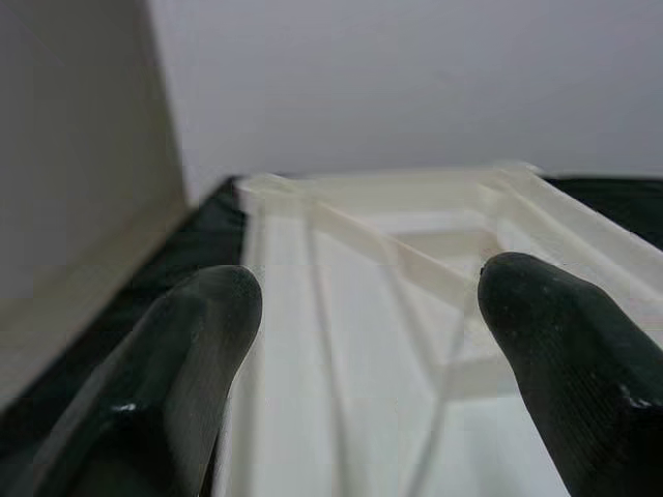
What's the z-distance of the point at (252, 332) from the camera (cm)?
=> 9.8cm
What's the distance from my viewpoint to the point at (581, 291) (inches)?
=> 2.9in
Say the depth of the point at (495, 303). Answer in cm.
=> 9.5cm
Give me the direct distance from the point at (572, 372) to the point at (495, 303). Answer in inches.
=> 1.1in
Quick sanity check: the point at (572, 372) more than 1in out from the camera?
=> yes
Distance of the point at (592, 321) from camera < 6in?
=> yes
